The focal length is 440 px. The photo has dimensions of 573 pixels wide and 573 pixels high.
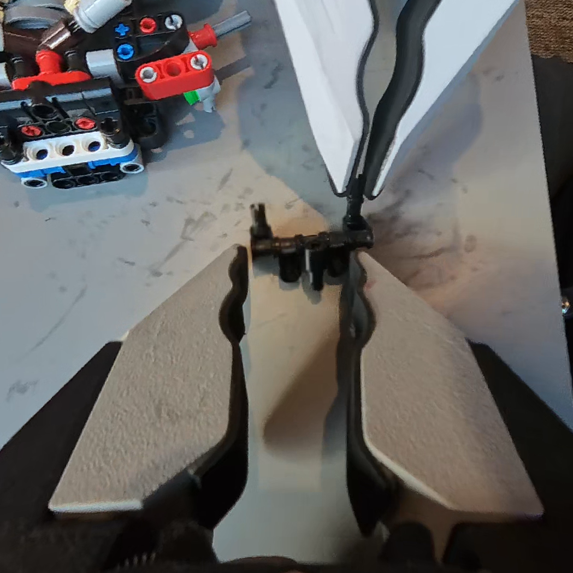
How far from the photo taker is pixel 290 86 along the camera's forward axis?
0.171m

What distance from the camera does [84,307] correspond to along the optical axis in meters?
0.149

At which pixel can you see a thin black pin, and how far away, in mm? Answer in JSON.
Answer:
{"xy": [353, 210], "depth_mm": 153}

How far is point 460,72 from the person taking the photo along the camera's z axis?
120mm

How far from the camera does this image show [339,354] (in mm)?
150

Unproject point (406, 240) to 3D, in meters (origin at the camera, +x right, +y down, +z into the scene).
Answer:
(0.044, -0.016, 0.160)

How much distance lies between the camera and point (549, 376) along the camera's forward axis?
15.1cm

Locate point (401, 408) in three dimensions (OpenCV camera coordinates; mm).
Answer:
(21, 22, 78)

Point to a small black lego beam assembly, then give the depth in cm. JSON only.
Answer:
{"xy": [309, 242], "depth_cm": 14.6}

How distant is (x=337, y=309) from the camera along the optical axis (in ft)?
0.502

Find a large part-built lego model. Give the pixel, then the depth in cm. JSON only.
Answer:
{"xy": [31, 26], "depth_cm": 14.0}

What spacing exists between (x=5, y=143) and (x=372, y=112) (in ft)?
0.399

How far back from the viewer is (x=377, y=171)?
0.139 meters

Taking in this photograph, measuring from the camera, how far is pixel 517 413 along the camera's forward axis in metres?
0.076
